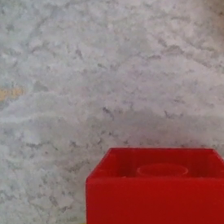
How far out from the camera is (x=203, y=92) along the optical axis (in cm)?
9.3

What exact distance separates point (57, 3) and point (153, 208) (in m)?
0.06

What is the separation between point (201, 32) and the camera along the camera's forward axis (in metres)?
0.09

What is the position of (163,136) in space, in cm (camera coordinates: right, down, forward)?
(1.6, 0.7, 9.5)

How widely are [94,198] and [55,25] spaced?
54 millimetres

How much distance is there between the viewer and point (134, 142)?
0.314 ft

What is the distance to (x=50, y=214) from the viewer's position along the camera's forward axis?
9.9 cm

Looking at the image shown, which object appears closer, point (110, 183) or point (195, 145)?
point (110, 183)

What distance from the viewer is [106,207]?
61 millimetres

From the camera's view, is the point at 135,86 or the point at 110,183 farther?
the point at 135,86

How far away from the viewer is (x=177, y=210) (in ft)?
0.20

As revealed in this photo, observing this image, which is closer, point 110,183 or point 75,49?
point 110,183

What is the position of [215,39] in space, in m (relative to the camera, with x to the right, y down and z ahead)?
(0.031, -0.021, 0.092)

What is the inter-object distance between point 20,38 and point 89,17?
0.067 feet

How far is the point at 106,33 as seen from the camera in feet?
0.31

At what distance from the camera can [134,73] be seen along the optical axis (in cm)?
9.4

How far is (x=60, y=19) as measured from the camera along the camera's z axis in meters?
0.09

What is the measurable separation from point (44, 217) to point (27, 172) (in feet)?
0.05

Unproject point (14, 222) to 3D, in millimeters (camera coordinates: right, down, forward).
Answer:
(-29, 33, 100)

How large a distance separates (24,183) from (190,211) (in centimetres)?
5.7

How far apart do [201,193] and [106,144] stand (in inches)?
1.66
